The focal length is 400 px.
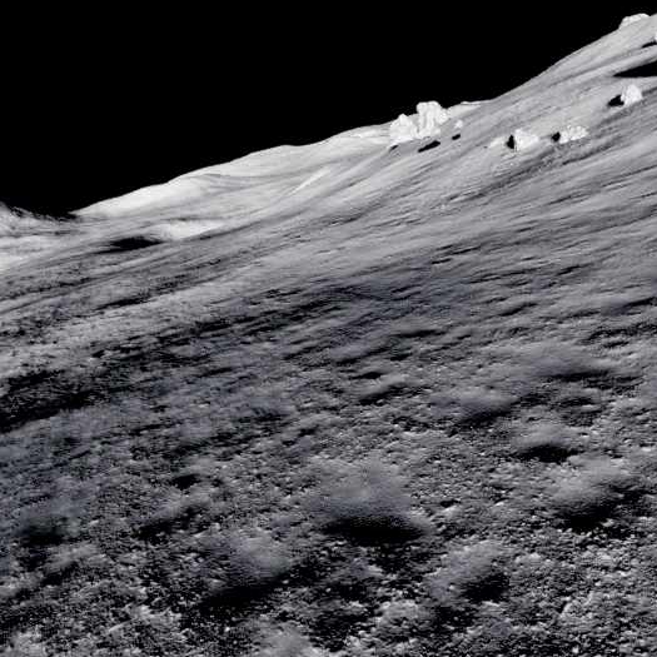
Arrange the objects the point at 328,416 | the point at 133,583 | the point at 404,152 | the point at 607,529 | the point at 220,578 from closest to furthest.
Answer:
the point at 607,529
the point at 220,578
the point at 133,583
the point at 328,416
the point at 404,152

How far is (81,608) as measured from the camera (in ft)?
16.8

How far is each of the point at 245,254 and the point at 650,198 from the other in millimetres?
31683

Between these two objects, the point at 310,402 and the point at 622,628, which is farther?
the point at 310,402

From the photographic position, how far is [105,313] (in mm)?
30932

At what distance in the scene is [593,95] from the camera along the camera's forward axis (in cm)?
3357

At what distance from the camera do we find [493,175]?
90.3 ft

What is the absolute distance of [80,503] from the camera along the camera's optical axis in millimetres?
7478

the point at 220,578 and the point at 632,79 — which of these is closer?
the point at 220,578

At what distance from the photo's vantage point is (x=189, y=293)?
28.7 meters

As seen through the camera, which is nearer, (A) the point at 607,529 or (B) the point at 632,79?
(A) the point at 607,529

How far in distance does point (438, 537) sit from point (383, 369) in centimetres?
451

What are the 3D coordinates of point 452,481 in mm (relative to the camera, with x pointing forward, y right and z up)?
(5094, 1625, -1989)

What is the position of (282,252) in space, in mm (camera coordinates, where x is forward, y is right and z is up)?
(32676, -3637, 6143)

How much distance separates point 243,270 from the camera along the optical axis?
30.4m

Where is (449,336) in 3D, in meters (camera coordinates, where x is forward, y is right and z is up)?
(9.11, 2.83, -0.17)

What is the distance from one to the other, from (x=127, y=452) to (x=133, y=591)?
424 centimetres

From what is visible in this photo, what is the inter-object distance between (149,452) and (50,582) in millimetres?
2964

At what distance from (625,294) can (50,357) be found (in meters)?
25.2

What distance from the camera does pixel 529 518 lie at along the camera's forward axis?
13.9 ft

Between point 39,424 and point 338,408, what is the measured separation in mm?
10041

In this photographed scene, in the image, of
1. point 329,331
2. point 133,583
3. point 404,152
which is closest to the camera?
point 133,583

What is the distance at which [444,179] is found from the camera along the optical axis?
33317 millimetres
